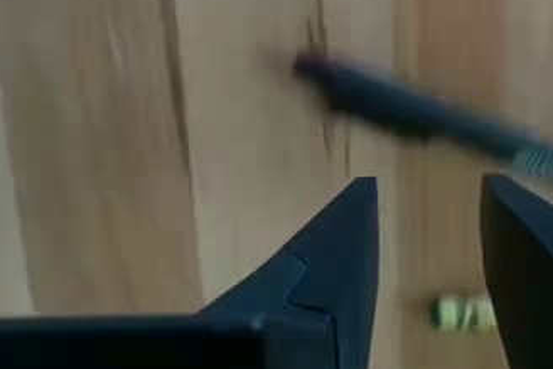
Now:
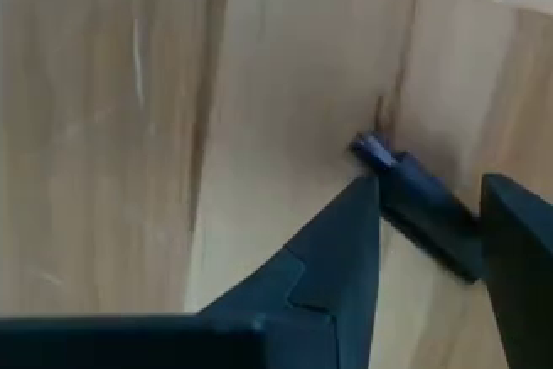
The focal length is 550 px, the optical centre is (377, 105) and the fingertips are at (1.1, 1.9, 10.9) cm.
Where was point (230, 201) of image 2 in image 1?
[214, 139]
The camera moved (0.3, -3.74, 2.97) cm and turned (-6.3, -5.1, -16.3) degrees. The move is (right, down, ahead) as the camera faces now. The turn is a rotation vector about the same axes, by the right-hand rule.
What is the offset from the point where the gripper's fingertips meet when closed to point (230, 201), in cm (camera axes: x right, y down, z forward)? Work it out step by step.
Match in image 1: (214, 139)
Lens distortion: small
Corrected for the turn = (214, 139) rotated by (6.3, 5.1, 16.3) degrees = (271, 40)
Disparity in y = 40 - 201 = -161 px
Pixels from centre = 40 - 105 = -65 px
Depth = (focal length * move down - pixels from centre * move ahead) / disparity = (550 * (-3.74) - (-65) * 2.97) / (-161) = (-2057 - (-193.05)) / (-161) = -1863.95 / (-161) = 11.6 cm
Right of the camera = (x - centre x) * depth / focal length = (230 - 377) * 11.6 / 550 = -3.1 cm
Down from the camera = (y - centre y) * depth / focal length = (201 - 105) * 11.6 / 550 = 2.0 cm
Offset = (right, down, depth) - fingertips = (-3.1, 2.0, 11.6) - (1.1, 1.9, 10.9) = (-4.2, 0.1, 0.7) cm
Is that point where the fingertips would close? maybe
